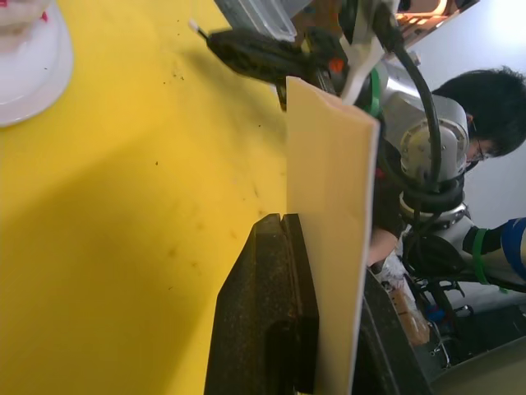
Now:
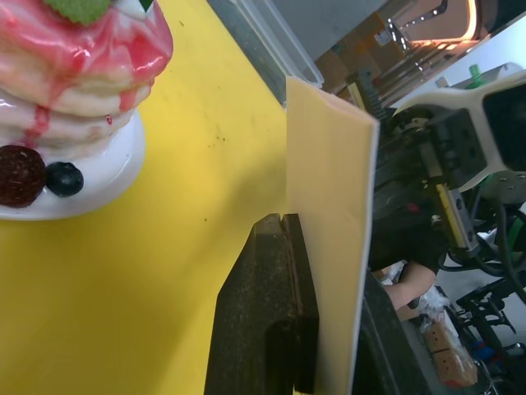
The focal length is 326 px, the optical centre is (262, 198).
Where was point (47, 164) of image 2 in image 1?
out of view
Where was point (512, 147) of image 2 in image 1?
moved
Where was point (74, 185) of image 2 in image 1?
out of view
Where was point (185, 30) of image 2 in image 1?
out of view
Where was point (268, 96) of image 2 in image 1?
hidden
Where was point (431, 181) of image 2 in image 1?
moved
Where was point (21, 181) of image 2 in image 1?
moved
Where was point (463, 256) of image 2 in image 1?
moved
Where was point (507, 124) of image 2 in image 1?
moved
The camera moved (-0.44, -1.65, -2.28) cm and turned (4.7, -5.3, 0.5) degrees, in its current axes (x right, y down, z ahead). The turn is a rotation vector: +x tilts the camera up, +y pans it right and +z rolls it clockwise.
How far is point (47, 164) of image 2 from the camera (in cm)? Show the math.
Same point in image 1: out of view, so can't triangulate
Depth by eye ~ 11.3 cm
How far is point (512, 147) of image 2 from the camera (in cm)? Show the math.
Same point in image 1: it moved, so can't triangulate
Depth by eye ~ 15.5 cm
